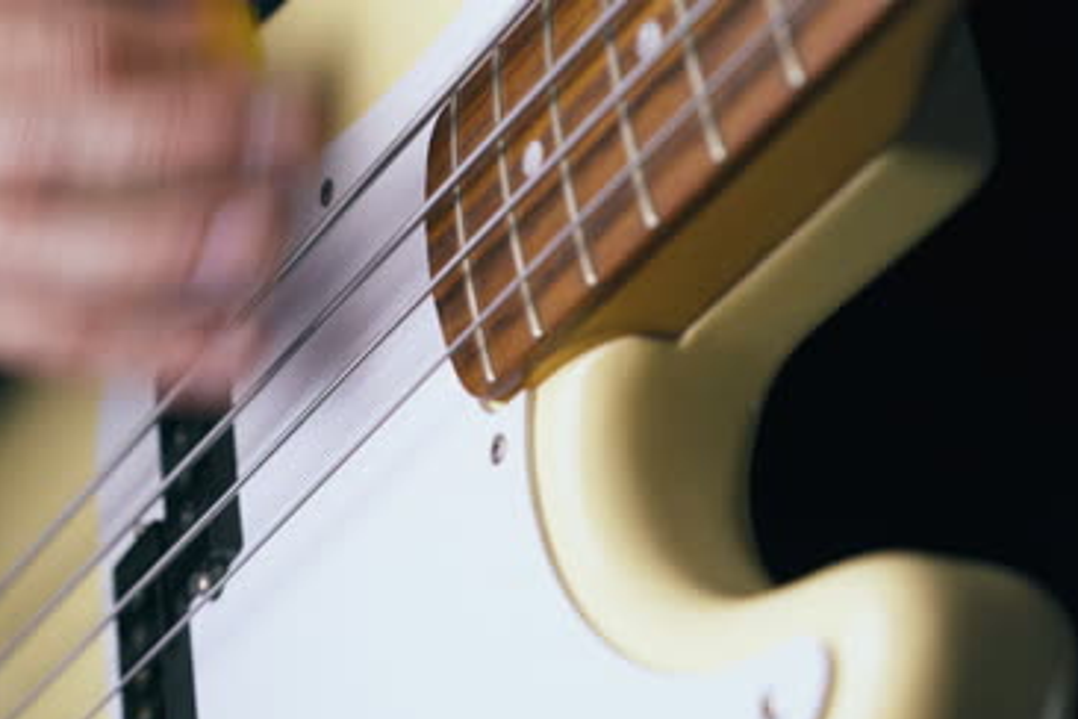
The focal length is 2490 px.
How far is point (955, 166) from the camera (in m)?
0.477
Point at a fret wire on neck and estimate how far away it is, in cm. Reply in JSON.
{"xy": [508, 193], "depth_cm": 50.2}
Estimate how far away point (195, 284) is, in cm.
56.4
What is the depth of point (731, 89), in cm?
45.1
